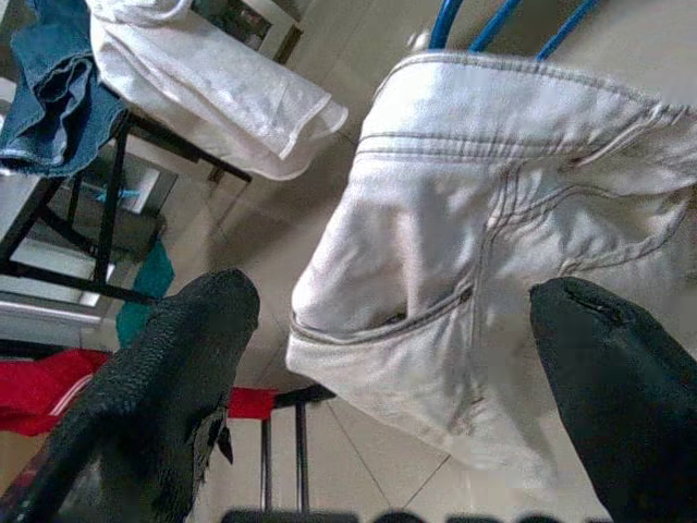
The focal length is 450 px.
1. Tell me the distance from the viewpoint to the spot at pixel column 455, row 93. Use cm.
15.7 cm.
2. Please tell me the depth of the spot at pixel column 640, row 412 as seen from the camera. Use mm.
66 mm.
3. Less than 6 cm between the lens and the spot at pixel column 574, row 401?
No.
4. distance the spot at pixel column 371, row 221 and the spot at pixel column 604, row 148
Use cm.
9.4 cm.
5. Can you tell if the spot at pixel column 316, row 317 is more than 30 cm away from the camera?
No.
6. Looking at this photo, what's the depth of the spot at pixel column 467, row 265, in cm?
19.9 cm.
